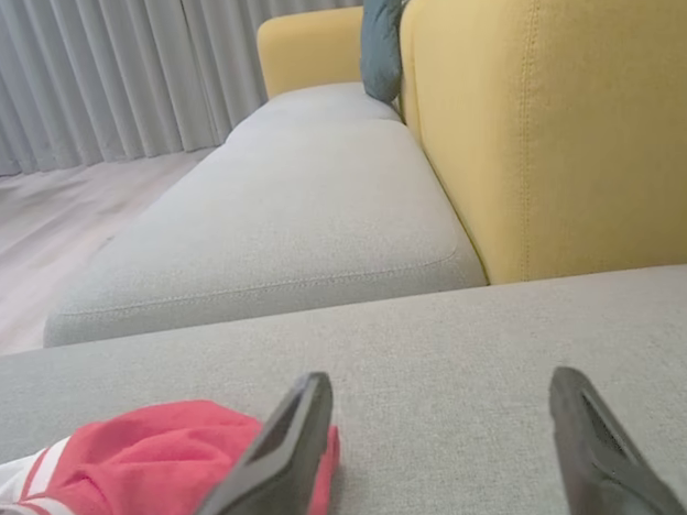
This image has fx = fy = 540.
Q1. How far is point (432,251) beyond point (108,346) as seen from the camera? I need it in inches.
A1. 7.5 in

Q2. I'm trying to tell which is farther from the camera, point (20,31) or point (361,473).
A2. point (20,31)

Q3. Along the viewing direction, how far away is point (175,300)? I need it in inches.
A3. 27.2 in

